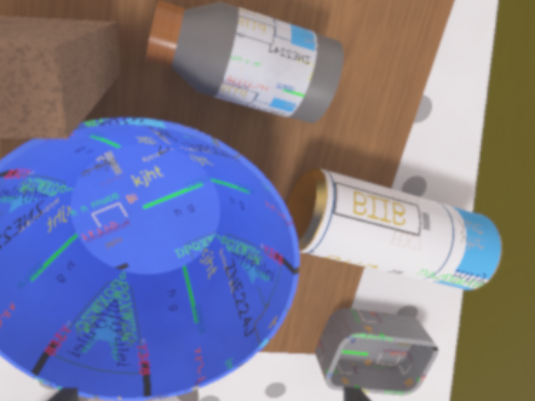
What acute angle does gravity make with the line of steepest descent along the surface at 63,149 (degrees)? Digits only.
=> 25
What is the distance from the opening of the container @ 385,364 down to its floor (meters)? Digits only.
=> 0.024
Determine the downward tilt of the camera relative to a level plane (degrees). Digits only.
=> 62
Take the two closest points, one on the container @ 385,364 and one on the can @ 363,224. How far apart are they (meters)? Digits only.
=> 0.054
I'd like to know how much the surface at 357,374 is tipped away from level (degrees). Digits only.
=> 90
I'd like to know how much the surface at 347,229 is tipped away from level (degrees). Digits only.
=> 10
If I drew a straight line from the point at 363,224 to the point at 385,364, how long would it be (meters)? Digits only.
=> 0.183
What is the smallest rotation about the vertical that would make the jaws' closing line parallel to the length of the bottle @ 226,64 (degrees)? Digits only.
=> 17
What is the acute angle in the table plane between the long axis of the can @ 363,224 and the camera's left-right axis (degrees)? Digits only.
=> 20
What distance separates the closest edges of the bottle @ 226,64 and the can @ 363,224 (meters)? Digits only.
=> 0.032
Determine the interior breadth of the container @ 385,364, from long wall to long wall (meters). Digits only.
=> 0.049
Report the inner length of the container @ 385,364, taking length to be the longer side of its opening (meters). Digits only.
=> 0.076
